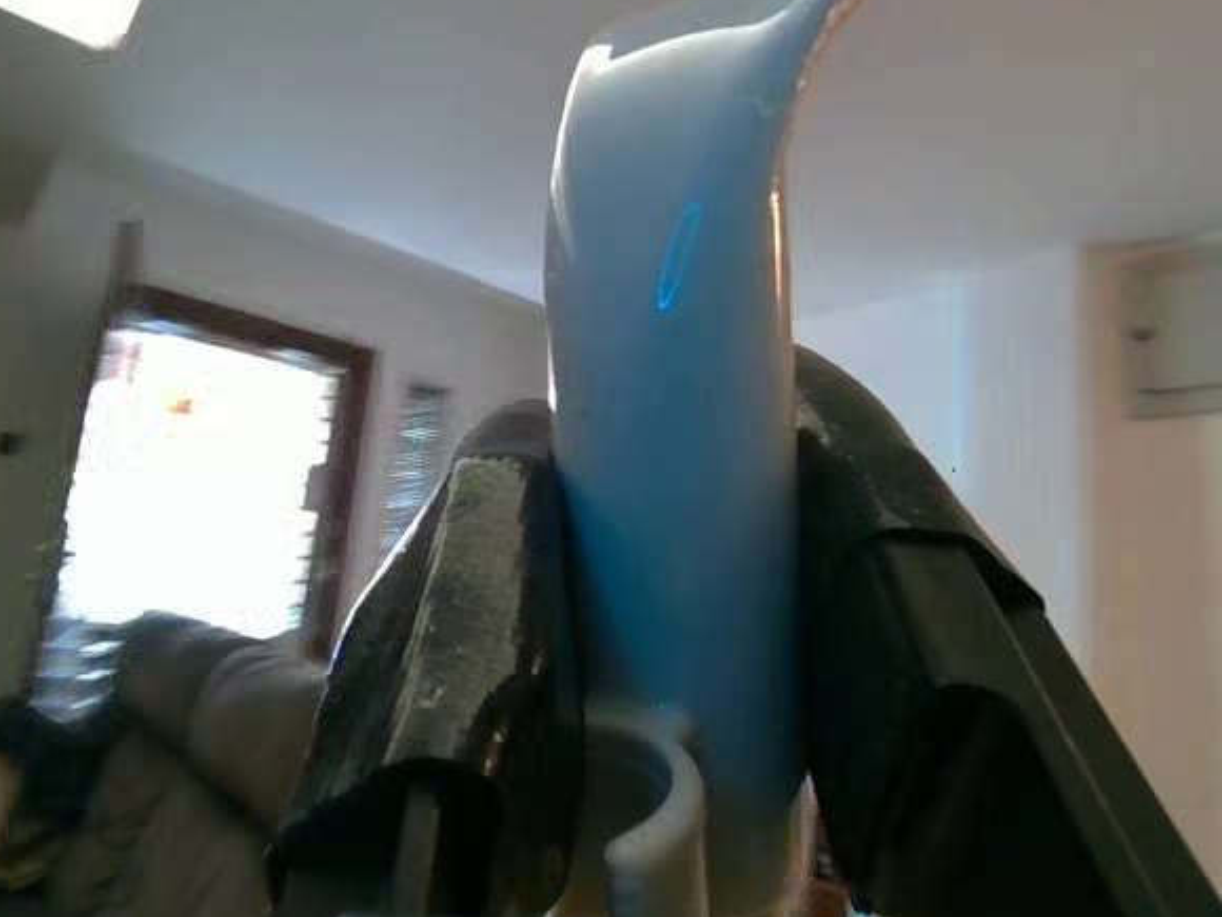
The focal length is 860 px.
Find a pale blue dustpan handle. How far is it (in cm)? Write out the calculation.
Pixel: (685, 355)
Endpoints: (554, 418), (796, 437)
Size in pixels = √((796 - 554)² + (437 - 418)²) = 243 px
True size ≈ 1.9 cm
Depth = focal length · true size / size in pixels = 860 · 1.9 / 243 = 6.7 cm
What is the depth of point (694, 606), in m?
0.067
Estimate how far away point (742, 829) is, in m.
0.069
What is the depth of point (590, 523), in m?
0.069
